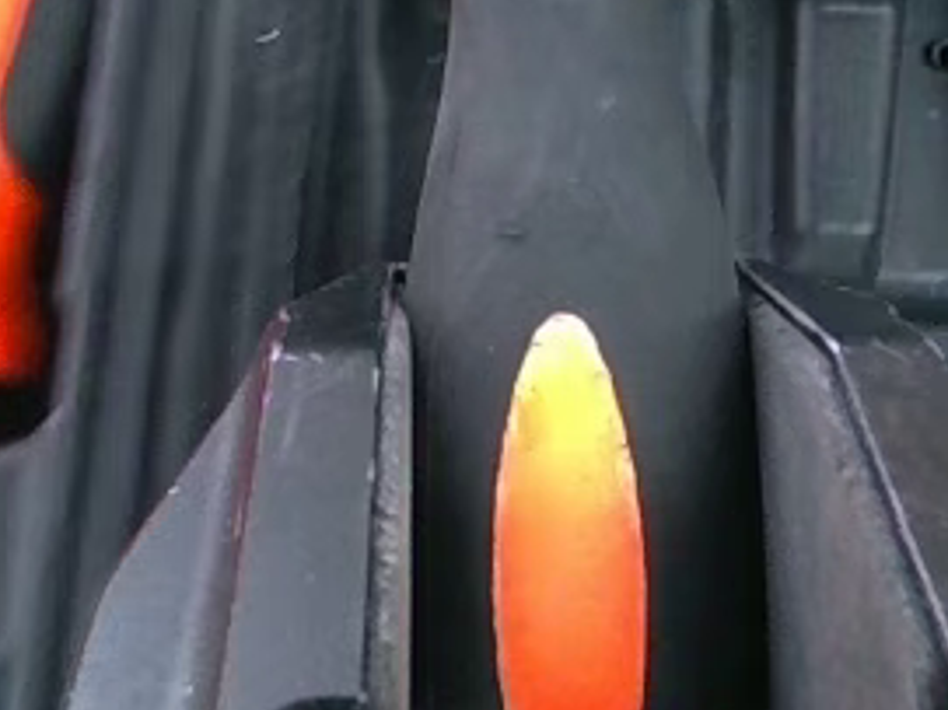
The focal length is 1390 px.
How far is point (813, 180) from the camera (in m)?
0.130
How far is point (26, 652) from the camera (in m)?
0.115
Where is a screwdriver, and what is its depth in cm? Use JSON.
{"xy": [589, 575], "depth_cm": 7.6}
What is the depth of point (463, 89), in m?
0.087
